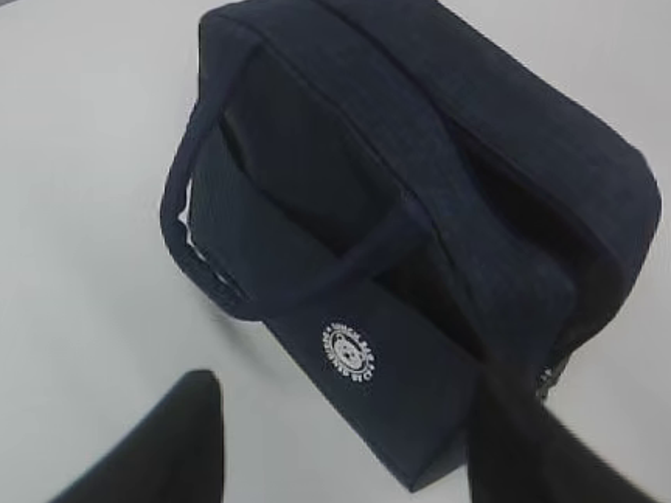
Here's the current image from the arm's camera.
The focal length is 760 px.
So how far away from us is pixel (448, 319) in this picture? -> about 328 millimeters
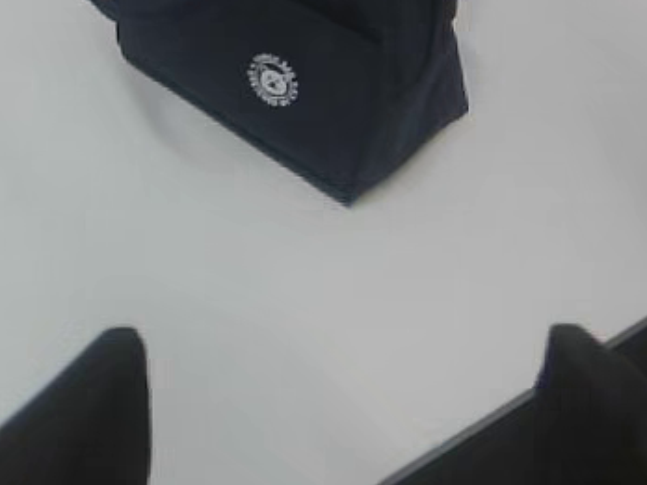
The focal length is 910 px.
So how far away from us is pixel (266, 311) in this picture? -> about 512 millimeters
